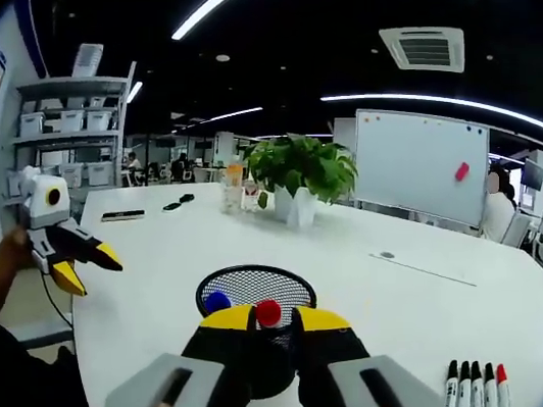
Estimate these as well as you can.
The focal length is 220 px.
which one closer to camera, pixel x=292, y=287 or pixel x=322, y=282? pixel x=292, y=287
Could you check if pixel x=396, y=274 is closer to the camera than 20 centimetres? no
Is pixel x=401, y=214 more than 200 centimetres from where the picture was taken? no
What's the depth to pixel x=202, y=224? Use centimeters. approximately 63.7 centimetres
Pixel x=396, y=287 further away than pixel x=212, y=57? no
